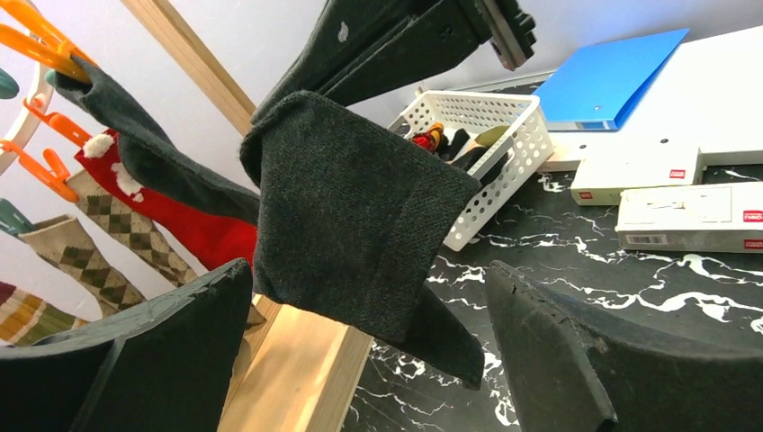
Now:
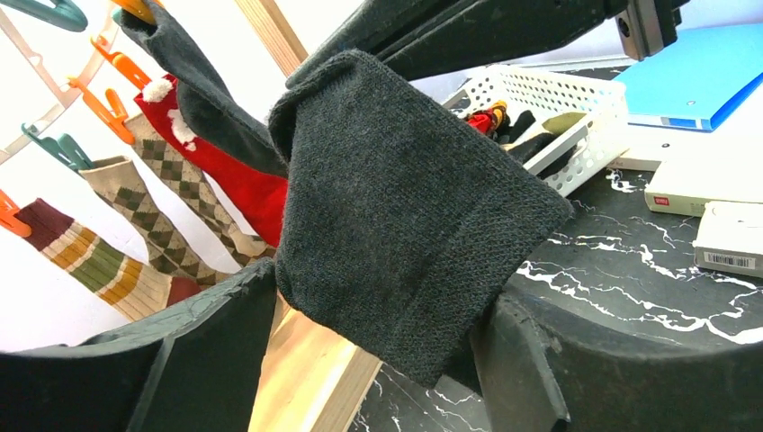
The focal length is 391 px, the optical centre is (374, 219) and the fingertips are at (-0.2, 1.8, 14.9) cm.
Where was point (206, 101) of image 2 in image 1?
[147, 150]
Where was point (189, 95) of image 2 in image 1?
[130, 147]
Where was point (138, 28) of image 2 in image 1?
[73, 88]
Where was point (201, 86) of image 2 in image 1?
[140, 137]
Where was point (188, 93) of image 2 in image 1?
[129, 145]
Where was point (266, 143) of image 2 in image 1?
[212, 185]
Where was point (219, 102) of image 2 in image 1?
[160, 150]
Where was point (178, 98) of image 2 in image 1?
[120, 151]
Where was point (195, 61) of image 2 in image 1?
[134, 114]
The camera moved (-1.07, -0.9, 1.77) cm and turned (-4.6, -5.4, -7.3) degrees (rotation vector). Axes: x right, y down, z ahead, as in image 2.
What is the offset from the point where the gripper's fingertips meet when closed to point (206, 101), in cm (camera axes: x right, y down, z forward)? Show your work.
Same point in image 1: (147, 150)
Lens distortion: small
Without the rotation = (147, 150) rotated by (4.6, 5.4, 7.3) degrees = (202, 96)
Disparity in y = 96 - 101 = -5 px, too small to triangulate
Depth: about 28.6 cm
Right of the camera: about -12.4 cm
Down from the camera: about -8.8 cm
From the fingertips = (right, down, depth) - fingertips = (-12.4, -8.8, 28.6) - (-0.2, 1.8, 14.9) = (-12.2, -10.6, 13.7) cm
Would closing now pinch that exact spot? no
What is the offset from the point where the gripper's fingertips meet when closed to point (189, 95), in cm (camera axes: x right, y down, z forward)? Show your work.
Same point in image 1: (130, 147)
Lens distortion: small
Without the rotation = (130, 147) rotated by (4.6, 5.4, 7.3) degrees = (187, 91)
Disparity in y = 91 - 95 = -4 px, too small to triangulate
Depth: about 28.7 cm
Right of the camera: about -13.7 cm
Down from the camera: about -9.2 cm
From the fingertips = (right, down, depth) - fingertips = (-13.7, -9.2, 28.7) - (-0.2, 1.8, 14.9) = (-13.5, -11.0, 13.8) cm
Would closing now pinch that exact spot? no
